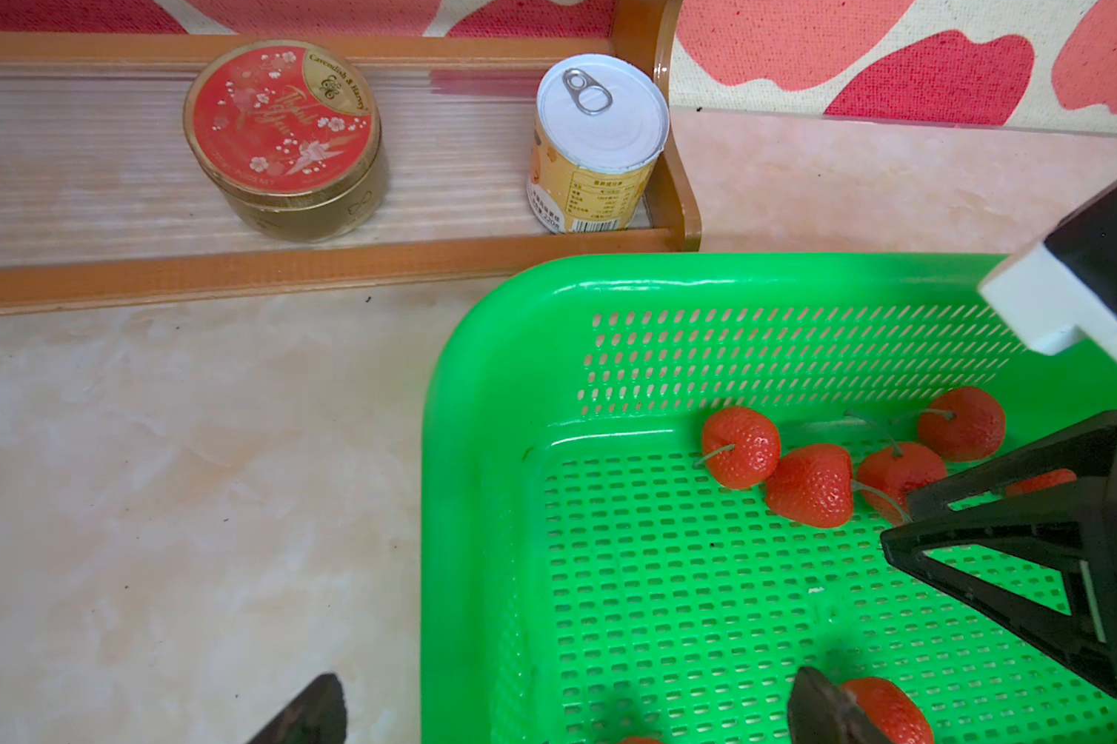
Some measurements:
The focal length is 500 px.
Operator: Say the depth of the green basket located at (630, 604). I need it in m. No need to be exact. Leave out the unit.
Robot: 0.24
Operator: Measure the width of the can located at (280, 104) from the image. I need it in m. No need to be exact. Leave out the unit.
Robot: 0.09
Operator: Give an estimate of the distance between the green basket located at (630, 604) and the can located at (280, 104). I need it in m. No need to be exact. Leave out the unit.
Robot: 0.31
